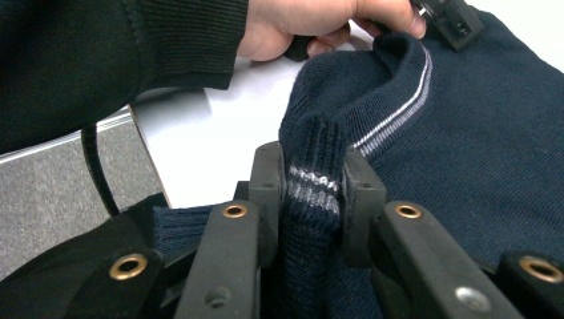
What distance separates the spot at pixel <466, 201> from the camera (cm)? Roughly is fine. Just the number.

15

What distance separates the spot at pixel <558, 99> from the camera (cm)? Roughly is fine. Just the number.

20

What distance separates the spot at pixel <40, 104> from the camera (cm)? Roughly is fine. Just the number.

13

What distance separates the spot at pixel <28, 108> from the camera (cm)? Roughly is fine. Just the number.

13

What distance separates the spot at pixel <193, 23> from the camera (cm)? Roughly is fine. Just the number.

15

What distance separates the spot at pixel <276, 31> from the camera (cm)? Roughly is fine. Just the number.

18

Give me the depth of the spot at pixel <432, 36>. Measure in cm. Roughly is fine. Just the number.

23

